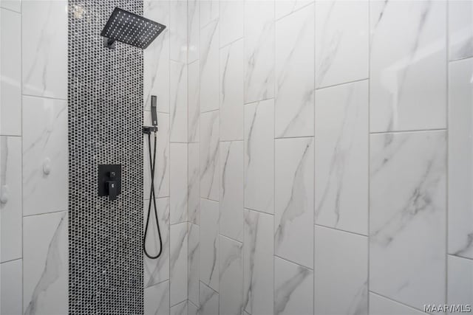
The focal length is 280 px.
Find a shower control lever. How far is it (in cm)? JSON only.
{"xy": [109, 180], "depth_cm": 153.8}
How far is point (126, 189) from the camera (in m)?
1.619
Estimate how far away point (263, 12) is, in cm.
138.4
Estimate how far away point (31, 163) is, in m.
1.325
